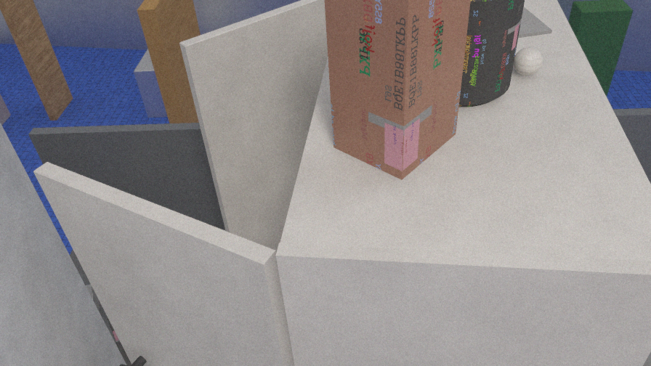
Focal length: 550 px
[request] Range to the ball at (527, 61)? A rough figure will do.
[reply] 49cm
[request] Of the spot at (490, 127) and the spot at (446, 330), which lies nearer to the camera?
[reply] the spot at (446, 330)
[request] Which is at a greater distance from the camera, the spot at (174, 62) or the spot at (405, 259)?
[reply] the spot at (174, 62)
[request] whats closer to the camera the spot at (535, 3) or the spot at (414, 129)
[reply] the spot at (414, 129)
